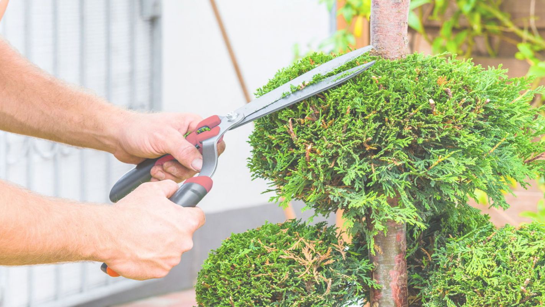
Prompt: In the real world, how long is the black rubber handle grip at (x=179, y=198)? In inches, please. No need to be exact.
Response: approx. 6 inches

Prompt: Determine whether the hedge shears or the steel blade at (x=306, y=93) is larger by longest dimension.
Response: the hedge shears

Prompt: What is the distance between the camera and the steel blade at (x=306, y=93)? In inches, please. No need to be exact.
Response: approx. 36 inches

